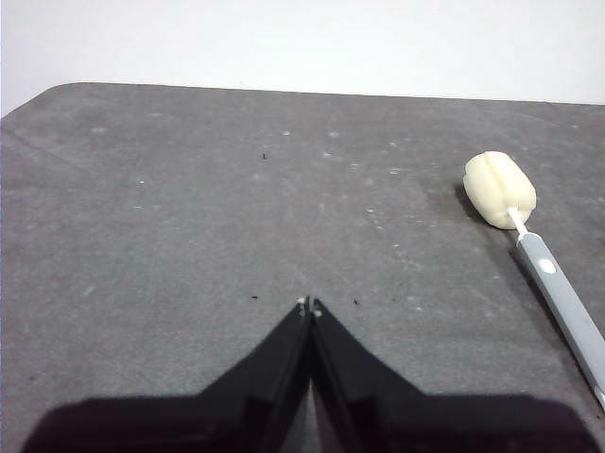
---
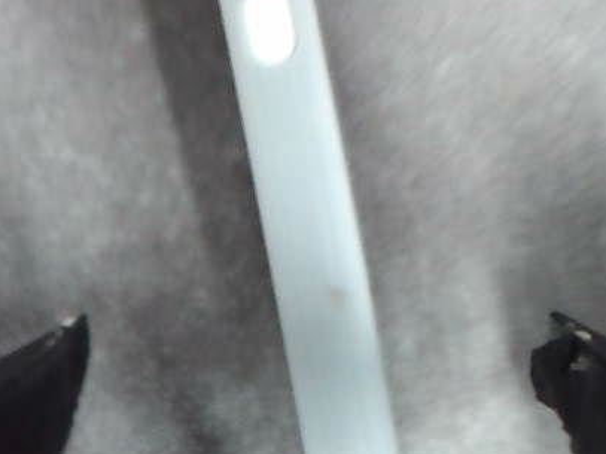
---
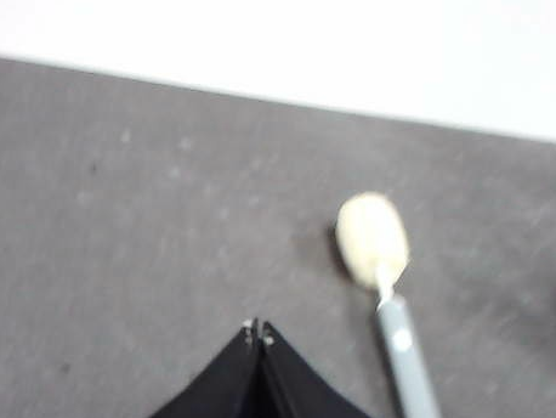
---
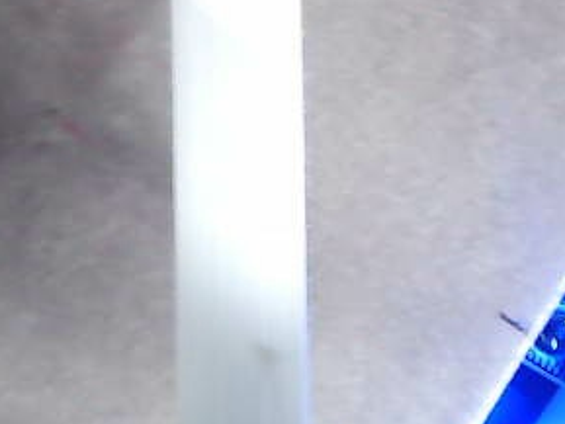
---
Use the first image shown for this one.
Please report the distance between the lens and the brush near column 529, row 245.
346 mm

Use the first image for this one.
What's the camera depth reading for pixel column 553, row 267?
324 mm

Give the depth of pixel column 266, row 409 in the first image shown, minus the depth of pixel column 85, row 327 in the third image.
-267 mm

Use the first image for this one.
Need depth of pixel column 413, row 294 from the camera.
318 mm

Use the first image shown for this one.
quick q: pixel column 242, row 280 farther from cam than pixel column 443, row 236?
no

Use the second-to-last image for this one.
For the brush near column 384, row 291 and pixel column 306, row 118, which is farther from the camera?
pixel column 306, row 118

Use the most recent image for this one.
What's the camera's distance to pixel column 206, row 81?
115 mm

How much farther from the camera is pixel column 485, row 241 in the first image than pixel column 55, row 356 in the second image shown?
269 mm

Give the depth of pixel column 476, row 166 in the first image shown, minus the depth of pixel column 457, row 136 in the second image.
263 mm

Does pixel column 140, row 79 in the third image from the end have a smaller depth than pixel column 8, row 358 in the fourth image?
yes

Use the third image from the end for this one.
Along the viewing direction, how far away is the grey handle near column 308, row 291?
135 mm

